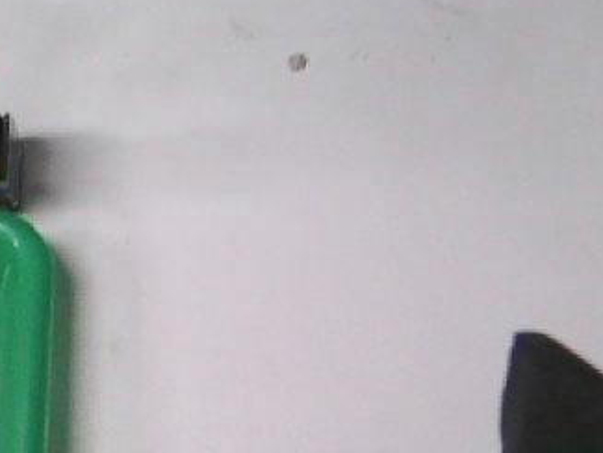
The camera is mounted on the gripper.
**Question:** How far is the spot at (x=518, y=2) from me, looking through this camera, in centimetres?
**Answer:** Approximately 43.5 centimetres.

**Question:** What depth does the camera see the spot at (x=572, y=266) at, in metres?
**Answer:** Approximately 0.371 metres.

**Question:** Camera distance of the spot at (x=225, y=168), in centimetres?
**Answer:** Approximately 38.1 centimetres.

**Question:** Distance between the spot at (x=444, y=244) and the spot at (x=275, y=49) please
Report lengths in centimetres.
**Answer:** Approximately 11.8 centimetres.

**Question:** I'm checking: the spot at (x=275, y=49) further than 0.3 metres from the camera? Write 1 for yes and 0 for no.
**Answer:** 1

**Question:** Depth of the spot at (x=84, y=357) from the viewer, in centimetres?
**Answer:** Approximately 33.7 centimetres.

